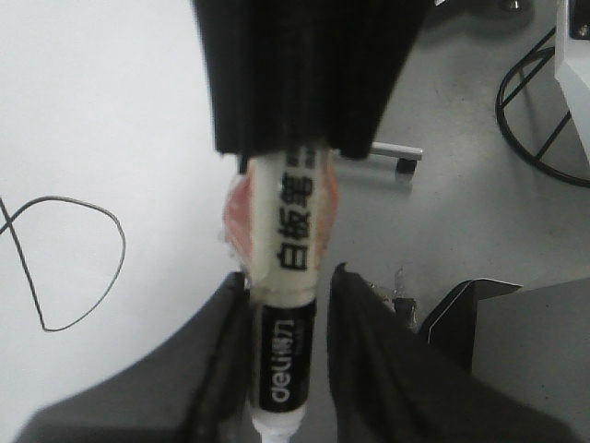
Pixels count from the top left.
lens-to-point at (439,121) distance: 1340 mm
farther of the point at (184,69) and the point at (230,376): The point at (184,69)
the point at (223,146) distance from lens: 86 mm
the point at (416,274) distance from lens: 1133 mm
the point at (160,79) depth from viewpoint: 367 mm
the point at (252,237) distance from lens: 98 mm
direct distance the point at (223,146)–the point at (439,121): 1347 mm
